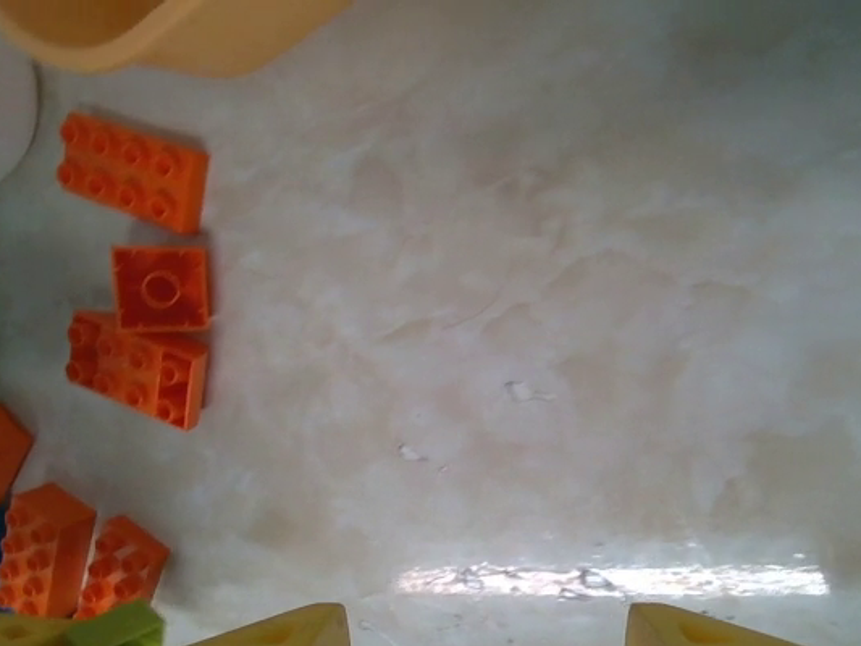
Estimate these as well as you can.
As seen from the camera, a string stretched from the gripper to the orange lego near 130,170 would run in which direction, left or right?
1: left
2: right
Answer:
1
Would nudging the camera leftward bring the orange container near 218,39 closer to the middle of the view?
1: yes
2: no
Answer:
1
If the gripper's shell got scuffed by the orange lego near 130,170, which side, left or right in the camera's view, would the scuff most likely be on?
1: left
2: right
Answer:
1
